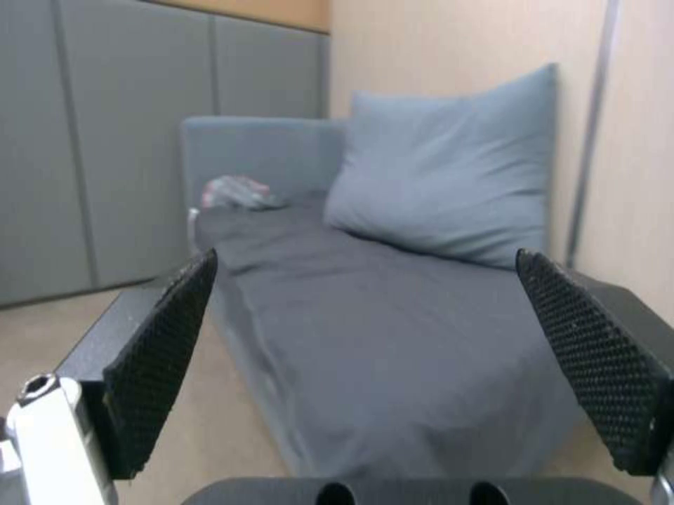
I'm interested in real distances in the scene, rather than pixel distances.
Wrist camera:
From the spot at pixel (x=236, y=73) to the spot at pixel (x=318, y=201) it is 24.8 inches.
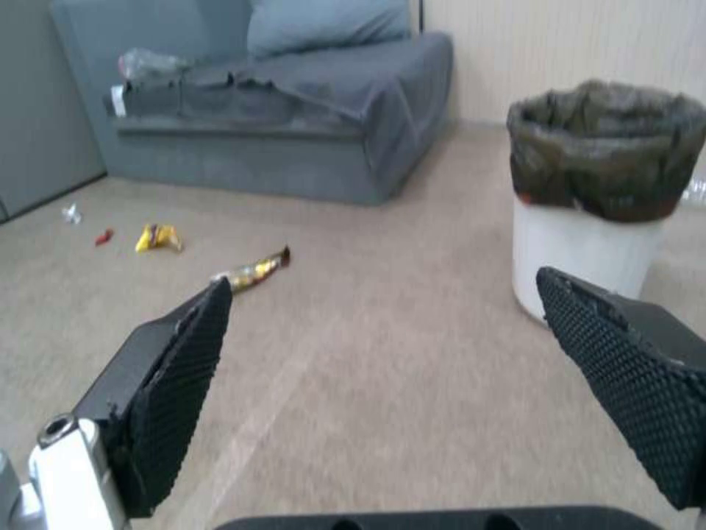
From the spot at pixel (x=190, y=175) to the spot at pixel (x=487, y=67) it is 51.5 inches.
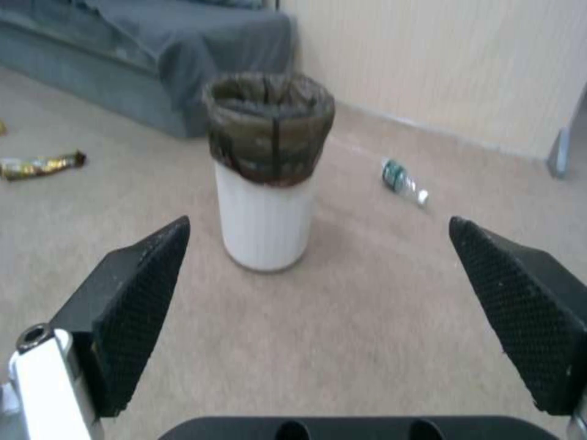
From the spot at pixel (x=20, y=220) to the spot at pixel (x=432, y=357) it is 37.2 inches.
